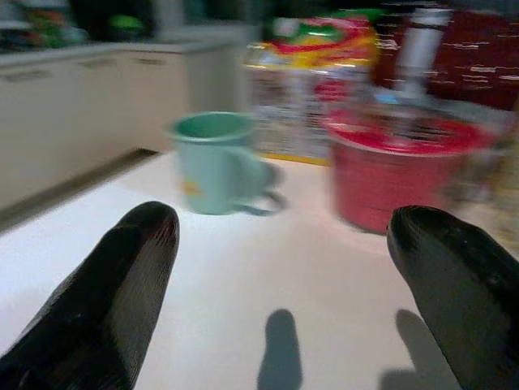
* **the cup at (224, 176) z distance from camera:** 29.4 centimetres.
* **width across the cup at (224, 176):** 7.1 centimetres.
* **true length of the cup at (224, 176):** 10.7 centimetres.
